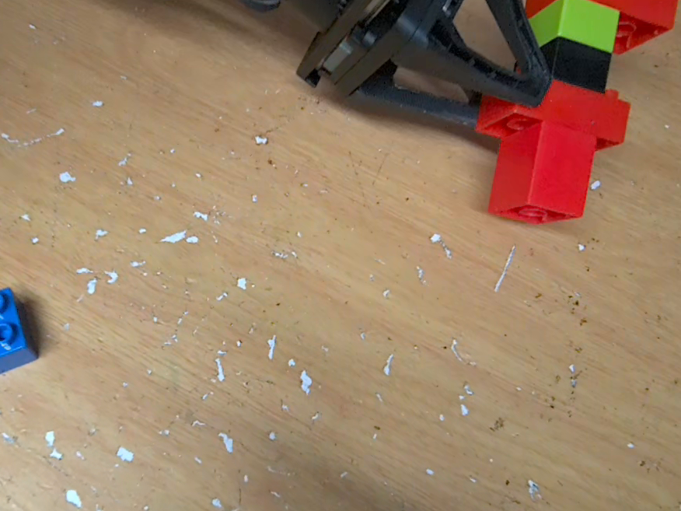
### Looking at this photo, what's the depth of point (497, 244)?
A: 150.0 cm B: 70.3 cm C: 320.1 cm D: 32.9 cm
D: 32.9 cm

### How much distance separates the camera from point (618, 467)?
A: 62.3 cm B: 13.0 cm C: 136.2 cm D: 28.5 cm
D: 28.5 cm

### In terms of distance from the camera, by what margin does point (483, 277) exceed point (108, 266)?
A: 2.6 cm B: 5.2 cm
B: 5.2 cm

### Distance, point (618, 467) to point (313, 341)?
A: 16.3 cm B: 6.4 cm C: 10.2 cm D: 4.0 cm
A: 16.3 cm

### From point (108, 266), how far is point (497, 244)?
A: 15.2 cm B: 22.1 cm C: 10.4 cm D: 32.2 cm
B: 22.1 cm

